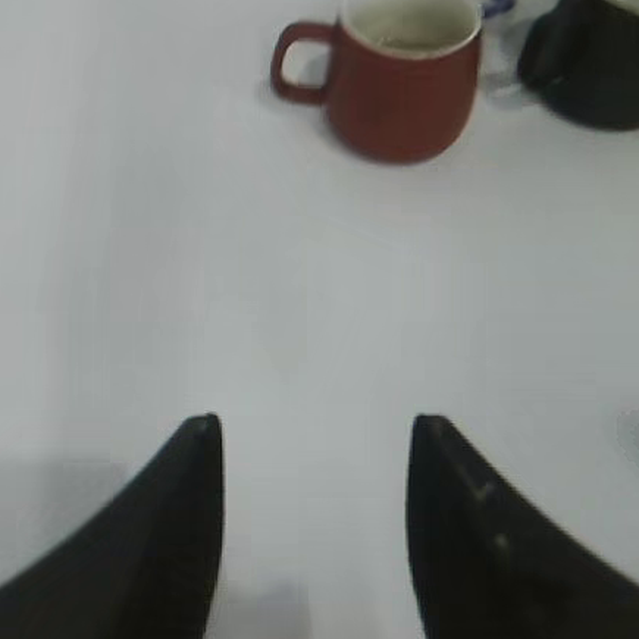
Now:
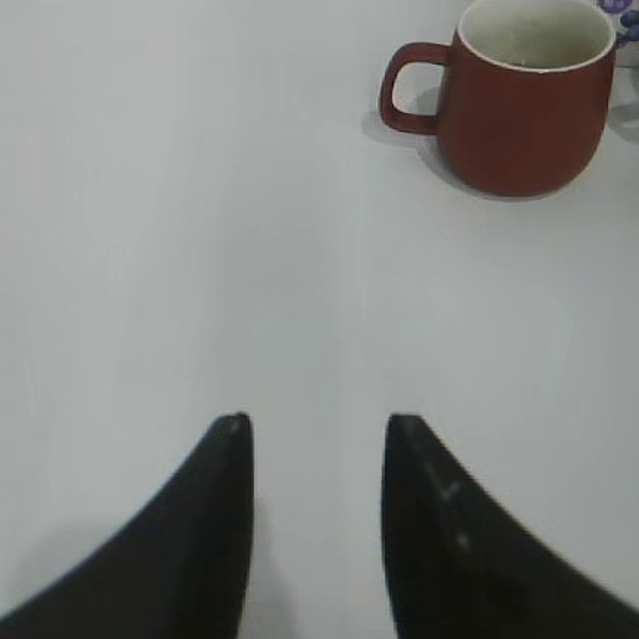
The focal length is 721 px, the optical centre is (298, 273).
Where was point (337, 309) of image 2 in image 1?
[239, 280]
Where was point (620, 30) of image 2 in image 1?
[489, 4]
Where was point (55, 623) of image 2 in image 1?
on the gripper
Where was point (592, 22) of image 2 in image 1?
[460, 10]
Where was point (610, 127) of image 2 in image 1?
[481, 96]
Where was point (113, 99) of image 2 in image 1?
[1, 68]
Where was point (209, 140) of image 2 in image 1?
[105, 112]
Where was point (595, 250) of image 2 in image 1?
[467, 215]
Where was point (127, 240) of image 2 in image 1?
[29, 218]
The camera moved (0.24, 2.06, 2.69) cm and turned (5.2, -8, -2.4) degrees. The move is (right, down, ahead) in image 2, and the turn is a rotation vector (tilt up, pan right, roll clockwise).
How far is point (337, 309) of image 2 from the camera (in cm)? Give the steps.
Same point in image 1: (239, 280)
Lens distortion: small
With the camera's turn undone = (239, 280) rotated by (-5.2, 8, 2.4) degrees = (338, 345)
Parallax in y = 345 − 309 = 36 px
Pixels from centre = 345 − 273 = 72 px
Depth = (focal length × move down − pixels from centre × move ahead) ÷ parallax = (721 × 2.06 − 72 × 2.69) ÷ 36 = (1485.26 − 193.68) ÷ 36 = 1291.58 ÷ 36 = 35.9 cm
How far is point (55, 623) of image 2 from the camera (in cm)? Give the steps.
Same point in image 1: it moves with the camera, so can't triangulate
Depth by eye ≈ 6.4 cm
